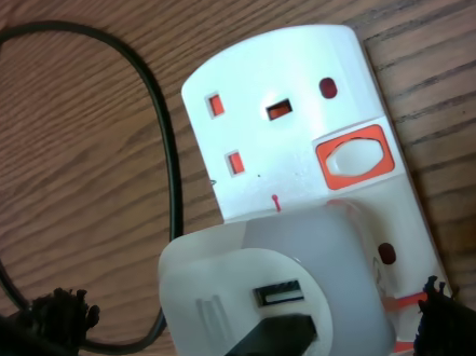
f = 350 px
**where's the red-framed switch seen at column 352, row 160 from the tool tip, lateral vertical and depth
Measure in cm. Round it.**
right: 3; up: 3; forward: 3

**Gripper vs the white adapter seen at column 280, row 282 in the camera picture: move up or move down to point straight at it?**
up

